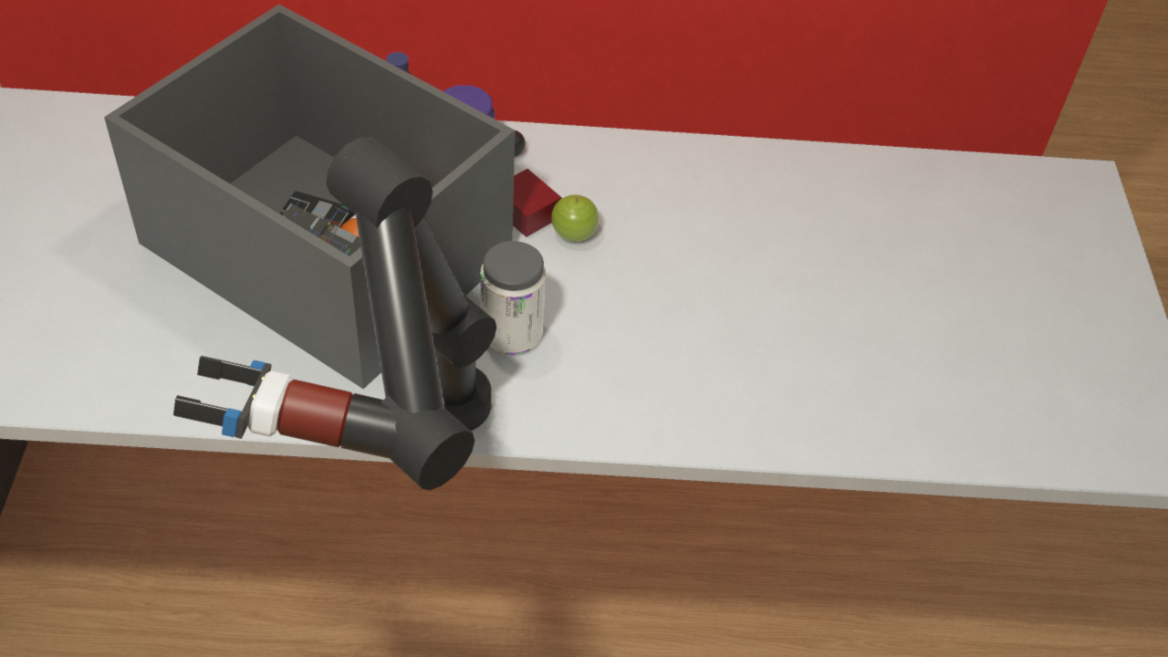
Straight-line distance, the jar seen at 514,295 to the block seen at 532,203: 0.25 m.
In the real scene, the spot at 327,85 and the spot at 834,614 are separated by 1.26 m, point to point.
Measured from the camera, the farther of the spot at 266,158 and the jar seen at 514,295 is the spot at 266,158.
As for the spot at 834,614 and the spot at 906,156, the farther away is the spot at 834,614.
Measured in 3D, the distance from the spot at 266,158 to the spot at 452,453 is 0.83 m.
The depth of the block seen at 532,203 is 1.83 m.
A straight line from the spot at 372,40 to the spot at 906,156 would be 0.89 m long.
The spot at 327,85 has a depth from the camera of 1.83 m.
